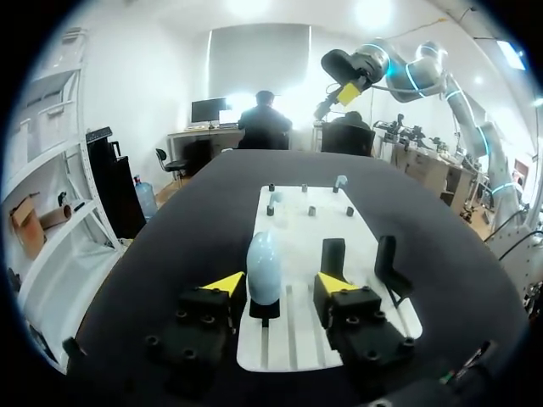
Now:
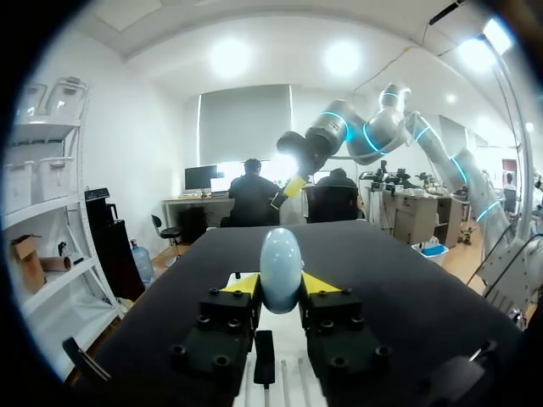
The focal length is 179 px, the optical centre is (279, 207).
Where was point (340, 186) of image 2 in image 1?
[357, 126]
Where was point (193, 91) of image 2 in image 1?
[205, 27]
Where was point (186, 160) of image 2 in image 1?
[194, 94]
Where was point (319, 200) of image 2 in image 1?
[334, 137]
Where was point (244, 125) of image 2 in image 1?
[258, 59]
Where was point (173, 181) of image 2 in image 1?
[179, 115]
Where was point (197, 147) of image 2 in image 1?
[206, 80]
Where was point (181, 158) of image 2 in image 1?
[189, 92]
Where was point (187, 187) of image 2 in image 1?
[194, 120]
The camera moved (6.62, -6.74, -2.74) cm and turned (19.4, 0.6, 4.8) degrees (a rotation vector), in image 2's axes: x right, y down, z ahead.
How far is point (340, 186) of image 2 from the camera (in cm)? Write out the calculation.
Same point in image 1: (357, 126)
Lens distortion: too large to triangulate
Depth ≈ 144.8 cm
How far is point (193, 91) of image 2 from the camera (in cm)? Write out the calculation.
Same point in image 1: (205, 27)
Lens distortion: too large to triangulate
Depth ≈ 224.2 cm
